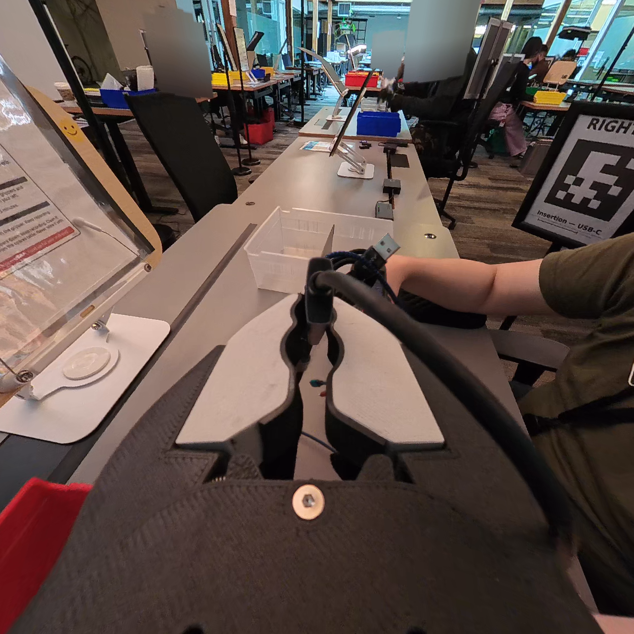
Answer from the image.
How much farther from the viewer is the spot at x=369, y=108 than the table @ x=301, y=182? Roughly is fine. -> 39 inches.
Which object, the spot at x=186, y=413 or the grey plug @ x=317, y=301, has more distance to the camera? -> The grey plug @ x=317, y=301.
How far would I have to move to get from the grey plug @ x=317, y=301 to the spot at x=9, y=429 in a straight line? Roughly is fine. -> 20 inches.
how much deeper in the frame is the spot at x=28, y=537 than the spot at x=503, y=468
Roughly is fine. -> 7 inches.
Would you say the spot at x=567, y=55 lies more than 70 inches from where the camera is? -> Yep.
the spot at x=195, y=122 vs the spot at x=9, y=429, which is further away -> The spot at x=195, y=122.
